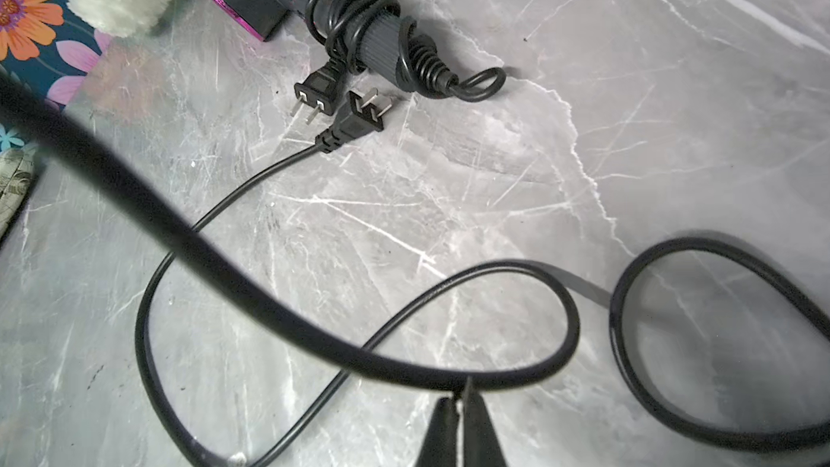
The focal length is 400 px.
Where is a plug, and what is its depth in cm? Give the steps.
Location: (316, 94)
Endpoints: (307, 123), (324, 64)
Size in the image = sqrt((324 - 307)^2 + (123 - 64)^2) = 61 px
Physical size: about 4.0 cm
Distance = focal length * physical size / size in the image = 400 * 4.0 / 61 = 26.2 cm
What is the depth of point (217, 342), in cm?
24.4
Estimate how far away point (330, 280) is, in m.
0.23
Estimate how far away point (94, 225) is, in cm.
35.4
